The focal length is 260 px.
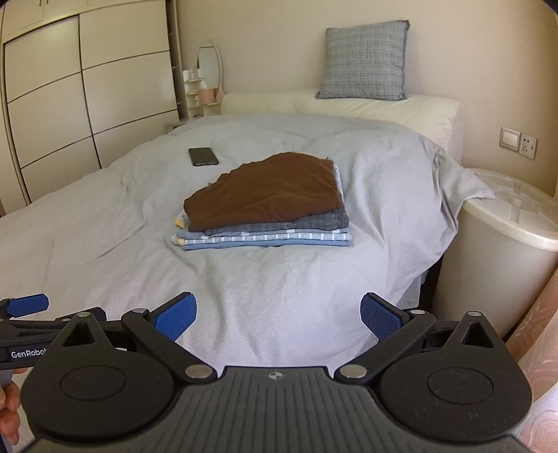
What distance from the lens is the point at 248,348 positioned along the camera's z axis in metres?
0.295

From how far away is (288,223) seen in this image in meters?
0.422

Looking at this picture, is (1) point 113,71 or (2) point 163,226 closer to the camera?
(2) point 163,226

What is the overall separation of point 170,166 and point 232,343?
24.33 inches

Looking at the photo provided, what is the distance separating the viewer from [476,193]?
0.526 metres

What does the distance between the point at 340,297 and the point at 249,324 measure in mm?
148

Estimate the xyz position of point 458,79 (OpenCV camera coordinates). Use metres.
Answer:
(0.699, -0.621, 0.674)

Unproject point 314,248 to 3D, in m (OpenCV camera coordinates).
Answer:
(0.055, 0.015, 0.401)

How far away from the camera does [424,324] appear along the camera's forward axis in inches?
2.97

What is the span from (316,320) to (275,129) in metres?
0.812

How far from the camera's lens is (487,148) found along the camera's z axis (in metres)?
0.722

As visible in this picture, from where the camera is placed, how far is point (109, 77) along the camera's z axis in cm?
156.8

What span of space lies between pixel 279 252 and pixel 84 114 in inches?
91.63

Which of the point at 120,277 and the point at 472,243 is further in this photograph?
the point at 472,243

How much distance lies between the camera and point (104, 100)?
1.639m

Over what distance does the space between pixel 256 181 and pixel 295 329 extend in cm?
29.6

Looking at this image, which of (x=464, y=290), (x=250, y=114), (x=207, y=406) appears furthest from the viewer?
(x=250, y=114)

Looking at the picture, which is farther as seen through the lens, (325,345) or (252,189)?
(252,189)

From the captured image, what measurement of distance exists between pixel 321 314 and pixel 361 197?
0.882ft

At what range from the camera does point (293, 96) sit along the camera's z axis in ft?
3.779

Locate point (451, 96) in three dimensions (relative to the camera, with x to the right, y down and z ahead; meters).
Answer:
(0.681, -0.562, 0.734)

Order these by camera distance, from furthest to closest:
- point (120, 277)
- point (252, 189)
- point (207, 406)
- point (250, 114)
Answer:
1. point (250, 114)
2. point (252, 189)
3. point (120, 277)
4. point (207, 406)

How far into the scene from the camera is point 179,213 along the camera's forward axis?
23.26 inches
